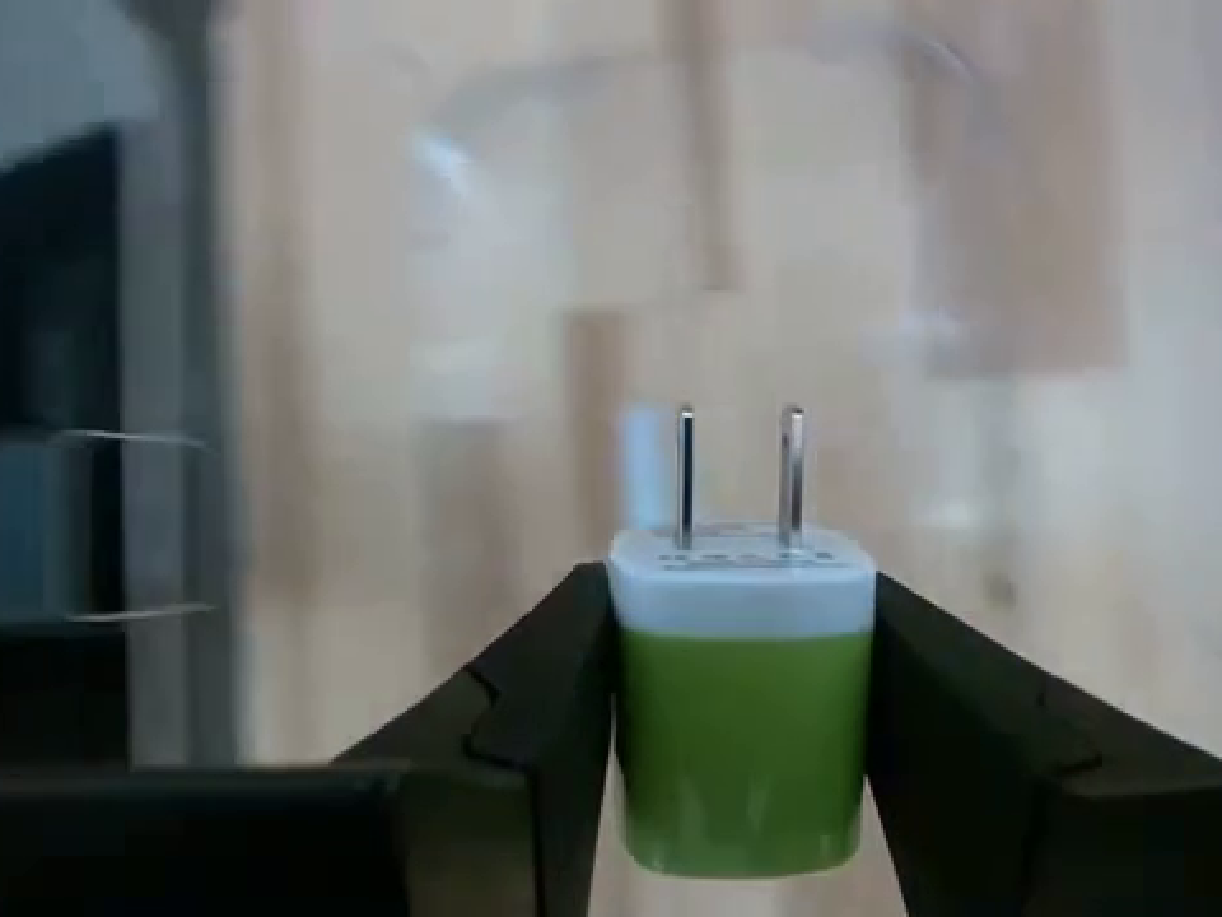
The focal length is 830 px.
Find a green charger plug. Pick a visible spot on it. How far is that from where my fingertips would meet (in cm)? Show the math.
Where the fingertips would meet: pixel (732, 605), depth ≈ 10.9 cm
Green charger plug: pixel (744, 701), depth ≈ 8.4 cm
Forward = object depth − fingertip depth = 8.4 − 10.9 = -2.5 cm
Right of the fingertips ≈ -0.1 cm
Down from the fingertips ≈ 0.6 cm
Straight-line distance = √(forward² + right² + down²) = √((-2.5)² + (-0.1)² + 0.6²) = 2.6 cm
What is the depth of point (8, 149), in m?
0.24
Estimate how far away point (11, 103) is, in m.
0.25
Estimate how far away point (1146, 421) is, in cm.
18.8
